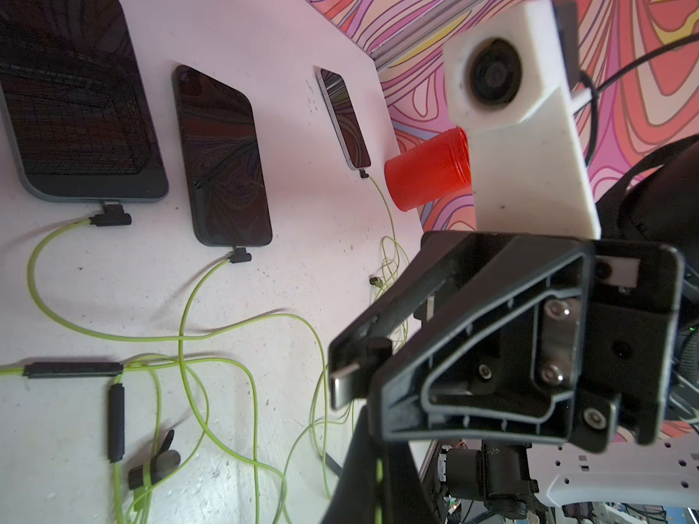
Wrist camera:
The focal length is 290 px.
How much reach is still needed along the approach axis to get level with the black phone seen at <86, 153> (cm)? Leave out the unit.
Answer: 12.5
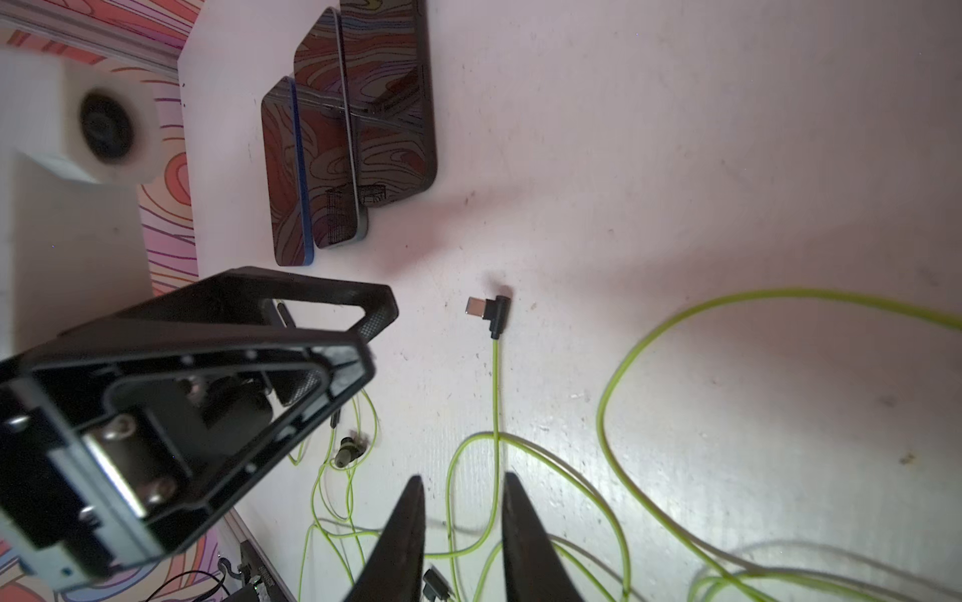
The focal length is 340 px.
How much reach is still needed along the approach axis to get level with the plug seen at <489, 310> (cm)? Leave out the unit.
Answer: 8.7
